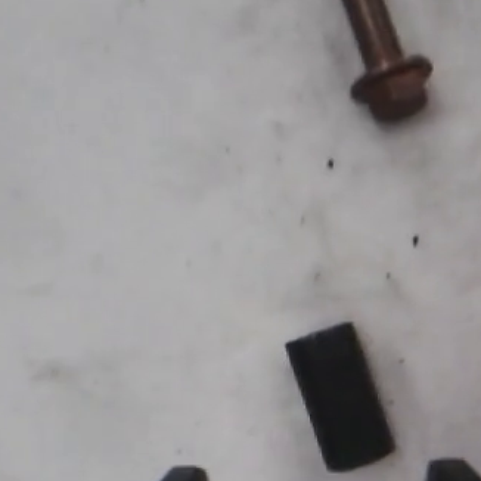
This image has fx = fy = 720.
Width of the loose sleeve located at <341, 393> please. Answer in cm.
About 1.7 cm

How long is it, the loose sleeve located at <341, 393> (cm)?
About 3.3 cm

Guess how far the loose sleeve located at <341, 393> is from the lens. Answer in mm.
About 171 mm

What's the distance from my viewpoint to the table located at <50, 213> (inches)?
About 7.7 in

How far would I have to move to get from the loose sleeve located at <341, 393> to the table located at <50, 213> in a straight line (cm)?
About 9.2 cm

